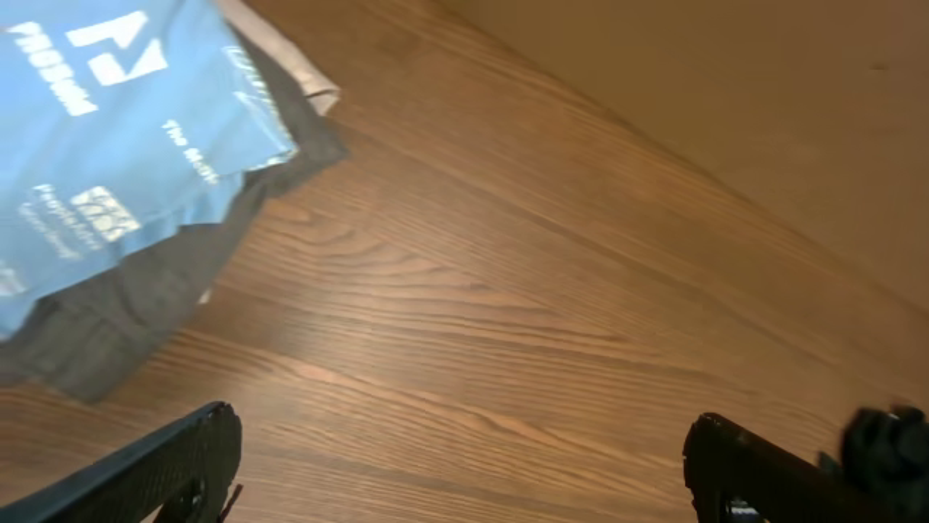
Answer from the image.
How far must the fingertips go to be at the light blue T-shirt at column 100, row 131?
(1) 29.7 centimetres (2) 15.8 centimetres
(1) 29.7 centimetres
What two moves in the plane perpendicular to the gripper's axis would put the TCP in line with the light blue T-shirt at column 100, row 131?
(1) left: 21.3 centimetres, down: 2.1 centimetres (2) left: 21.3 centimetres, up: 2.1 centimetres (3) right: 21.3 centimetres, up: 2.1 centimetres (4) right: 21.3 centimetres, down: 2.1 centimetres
(2) left: 21.3 centimetres, up: 2.1 centimetres
